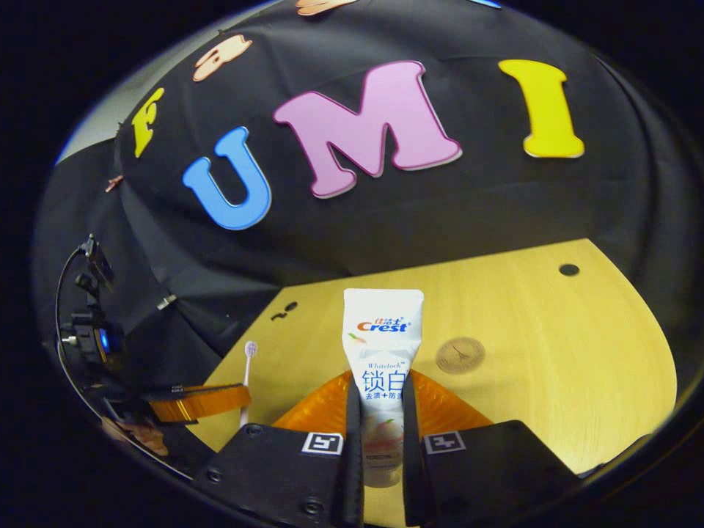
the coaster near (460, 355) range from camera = 14.2 in
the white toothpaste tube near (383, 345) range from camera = 4.8 in
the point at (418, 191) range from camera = 20.1 in
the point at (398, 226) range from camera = 23.4 in
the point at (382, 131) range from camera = 16.7 in
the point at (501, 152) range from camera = 15.0 in
